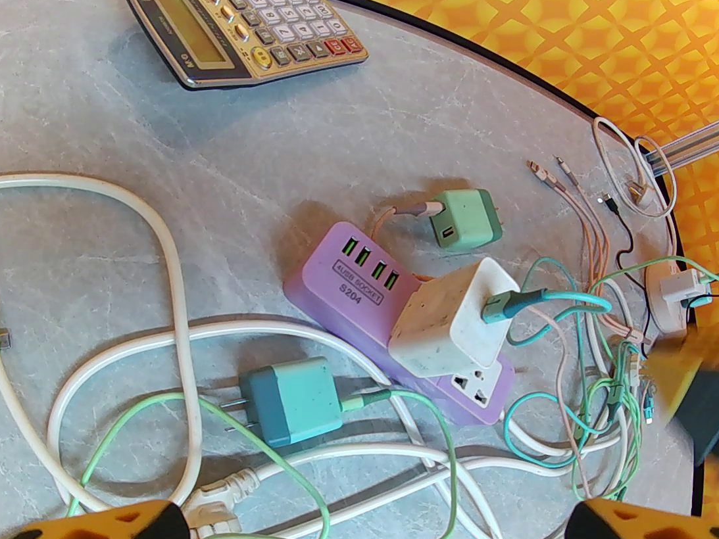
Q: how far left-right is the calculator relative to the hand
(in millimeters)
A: left 66
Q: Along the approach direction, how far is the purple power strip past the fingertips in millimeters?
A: 162
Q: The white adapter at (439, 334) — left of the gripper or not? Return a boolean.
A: false
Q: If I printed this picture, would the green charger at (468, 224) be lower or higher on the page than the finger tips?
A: higher
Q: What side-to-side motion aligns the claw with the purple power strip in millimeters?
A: right 5
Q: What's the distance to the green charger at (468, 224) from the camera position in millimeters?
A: 301
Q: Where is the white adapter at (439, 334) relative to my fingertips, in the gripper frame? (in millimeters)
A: right 45, down 22, forward 115
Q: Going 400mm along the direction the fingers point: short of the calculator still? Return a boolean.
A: false
